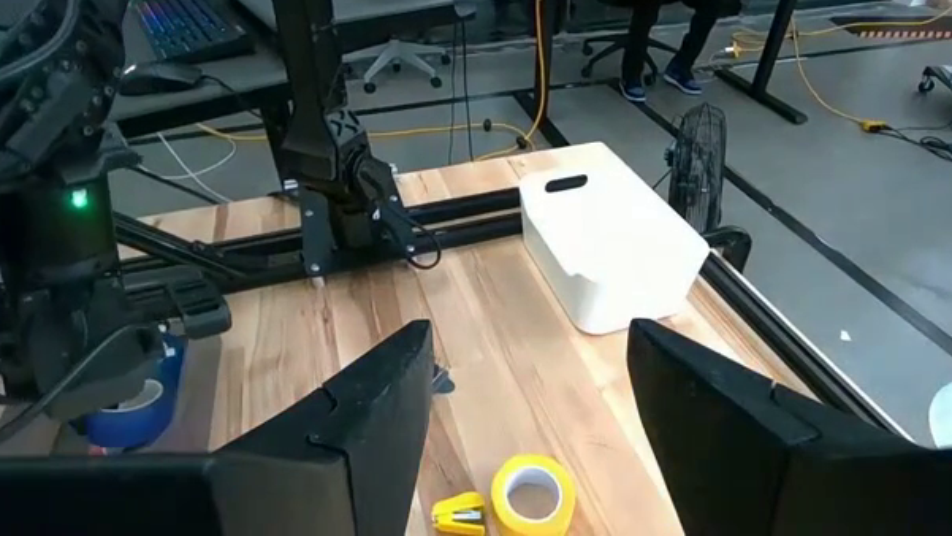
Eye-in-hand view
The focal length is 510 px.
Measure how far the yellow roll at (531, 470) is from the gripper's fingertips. The yellow roll at (531, 470) is 12.2 inches away.
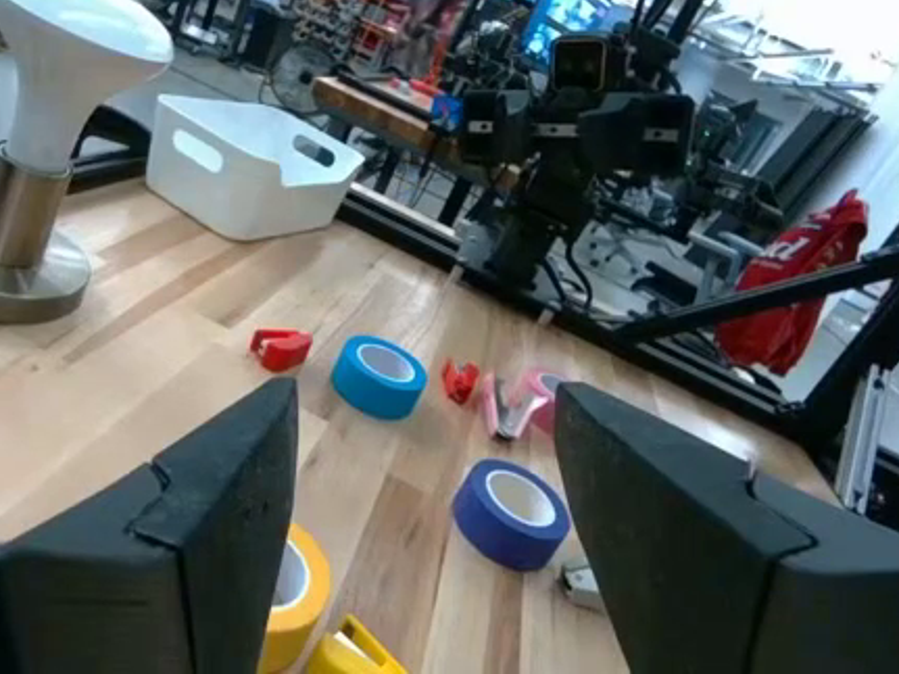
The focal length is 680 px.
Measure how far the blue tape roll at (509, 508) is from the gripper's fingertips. The blue tape roll at (509, 508) is 11.7 inches away.
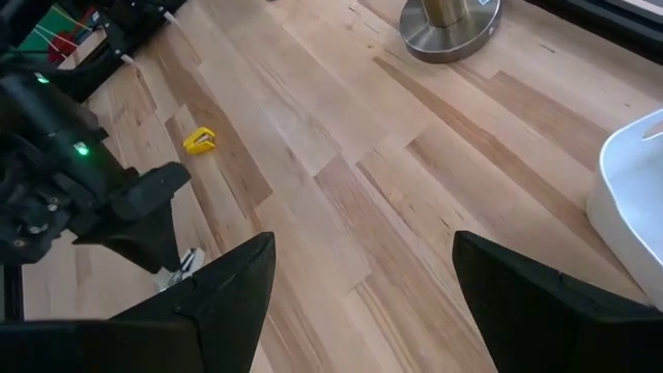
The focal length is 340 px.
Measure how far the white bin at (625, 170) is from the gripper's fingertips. The white bin at (625, 170) is 9.2 inches away.
